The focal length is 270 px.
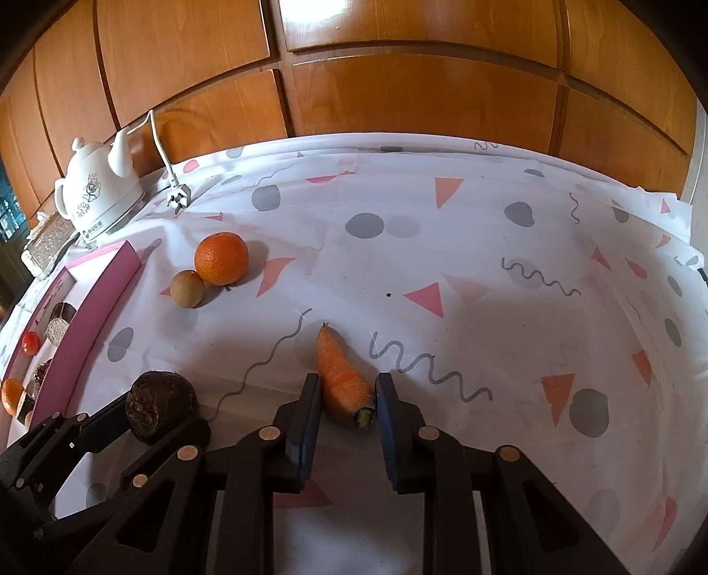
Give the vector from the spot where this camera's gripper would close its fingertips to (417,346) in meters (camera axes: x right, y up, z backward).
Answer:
(0.035, 0.017, -0.007)

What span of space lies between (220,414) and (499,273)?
19.1 centimetres

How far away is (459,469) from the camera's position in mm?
61

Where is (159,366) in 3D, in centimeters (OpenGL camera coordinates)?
(-11.6, -3.5, -13.7)

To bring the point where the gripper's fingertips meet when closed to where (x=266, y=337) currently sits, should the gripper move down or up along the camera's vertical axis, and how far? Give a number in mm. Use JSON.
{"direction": "up", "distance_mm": 20}

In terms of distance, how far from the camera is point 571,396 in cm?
10.3

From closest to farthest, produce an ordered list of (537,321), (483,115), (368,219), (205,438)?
1. (205,438)
2. (537,321)
3. (368,219)
4. (483,115)

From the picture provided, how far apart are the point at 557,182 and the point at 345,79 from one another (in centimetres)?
30.1

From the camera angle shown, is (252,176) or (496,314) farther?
(252,176)

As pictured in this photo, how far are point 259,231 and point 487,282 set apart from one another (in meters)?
0.182

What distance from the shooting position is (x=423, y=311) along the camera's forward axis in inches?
5.96

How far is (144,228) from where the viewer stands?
24.3cm

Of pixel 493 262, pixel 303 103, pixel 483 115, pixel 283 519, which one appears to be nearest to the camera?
pixel 283 519

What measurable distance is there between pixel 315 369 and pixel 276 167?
284 millimetres

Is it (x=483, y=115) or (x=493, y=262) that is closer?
(x=493, y=262)

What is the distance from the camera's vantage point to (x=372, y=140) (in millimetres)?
306

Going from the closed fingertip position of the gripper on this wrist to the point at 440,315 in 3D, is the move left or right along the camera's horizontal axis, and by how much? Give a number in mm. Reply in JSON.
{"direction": "right", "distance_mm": 52}

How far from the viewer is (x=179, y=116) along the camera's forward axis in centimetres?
30.5

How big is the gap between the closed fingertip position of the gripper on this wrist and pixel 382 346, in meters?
0.026

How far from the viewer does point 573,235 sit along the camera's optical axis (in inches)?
7.04

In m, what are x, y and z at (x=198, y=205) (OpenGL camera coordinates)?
(-0.171, 0.118, -0.262)

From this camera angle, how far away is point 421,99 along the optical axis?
26.6 cm

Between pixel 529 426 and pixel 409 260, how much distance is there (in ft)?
0.421

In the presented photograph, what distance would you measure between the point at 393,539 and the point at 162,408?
11.6 centimetres

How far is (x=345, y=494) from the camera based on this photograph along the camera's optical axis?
9.2 cm

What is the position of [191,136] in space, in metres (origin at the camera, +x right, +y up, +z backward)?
(-0.265, 0.292, -0.337)
